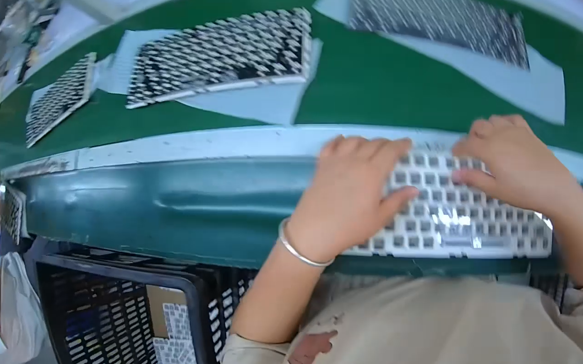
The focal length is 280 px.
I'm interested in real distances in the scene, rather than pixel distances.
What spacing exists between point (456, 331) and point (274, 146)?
0.294 m

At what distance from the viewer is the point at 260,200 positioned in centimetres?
35.8

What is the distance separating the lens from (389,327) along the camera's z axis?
0.693 ft

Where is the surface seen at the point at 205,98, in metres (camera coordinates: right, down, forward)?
(-0.131, -0.129, 0.402)

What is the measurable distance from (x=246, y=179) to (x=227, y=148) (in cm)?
5.4

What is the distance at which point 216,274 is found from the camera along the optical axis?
1.311 feet

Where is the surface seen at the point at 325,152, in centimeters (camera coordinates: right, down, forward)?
(3.5, -3.1, 29.5)

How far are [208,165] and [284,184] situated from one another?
116mm

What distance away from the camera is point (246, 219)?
14.26 inches

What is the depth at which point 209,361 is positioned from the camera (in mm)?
309

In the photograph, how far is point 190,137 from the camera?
39.6 cm

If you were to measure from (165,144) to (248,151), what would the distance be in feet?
0.475

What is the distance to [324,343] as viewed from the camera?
22.8 cm

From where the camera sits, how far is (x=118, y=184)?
0.429 metres

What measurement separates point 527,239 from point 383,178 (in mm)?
235

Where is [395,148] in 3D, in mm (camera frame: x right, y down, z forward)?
(105, -36, 272)

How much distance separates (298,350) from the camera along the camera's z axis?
237mm
